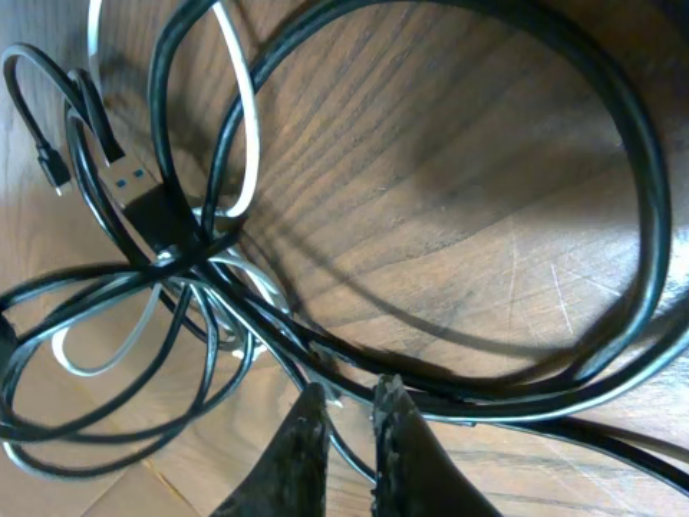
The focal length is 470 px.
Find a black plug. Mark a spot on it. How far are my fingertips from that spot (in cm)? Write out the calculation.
Where the fingertips would meet: pixel (337, 427), depth ~ 9.5 cm
Black plug: pixel (53, 167), depth ~ 22.8 cm
Ahead = object depth - fingertip depth = 22.8 - 9.5 = 13.3 cm
Right of the fingertips ~ -14.0 cm
Down from the fingertips ~ -7.9 cm
Distance = sqrt(ahead**2 + right**2 + down**2) = sqrt(13.3**2 + (-14.0)**2 + (-7.9)**2) = 20.9 cm
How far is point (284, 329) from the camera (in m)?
0.168
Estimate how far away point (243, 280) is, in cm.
18.1
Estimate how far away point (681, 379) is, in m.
0.095
